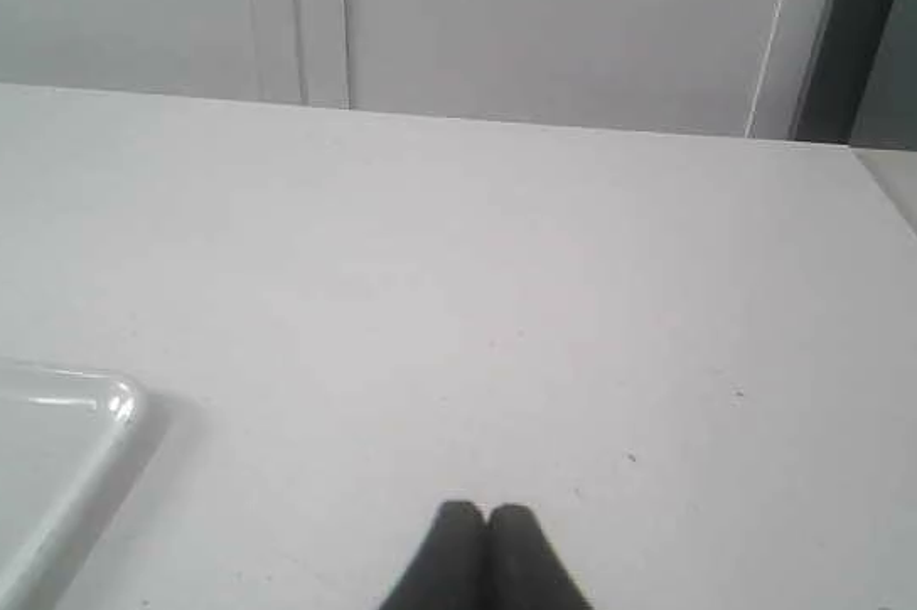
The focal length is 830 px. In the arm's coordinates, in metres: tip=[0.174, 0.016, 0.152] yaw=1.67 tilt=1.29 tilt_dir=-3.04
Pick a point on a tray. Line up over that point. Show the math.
Tray: pixel (49, 440)
Going straight down, the gripper lands: below the image
Gap right in the image: about -0.187 m
Gap up in the image: about 0.193 m
Image right, in the arm's axes = (cos(yaw), sin(yaw)) = (cos(1.67), sin(1.67)) = (-0.099, 0.995)
Image up, in the arm's axes = (-sin(yaw), cos(yaw)) = (-0.995, -0.099)
Move = gap right * image right + gap up * image up = -0.187 * (-0.099, 0.995) + 0.193 * (-0.995, -0.099) = (-0.174, -0.205) m
Target = tip + move = (0.174, 0.016) + (-0.174, -0.205) = (0.000, -0.189) m
Length of the move = sqrt((-0.174)^2 + (-0.205)^2) = 0.269 m
Lined up before the move (within 0.02 m)? 0.269 >= 0.02, so no
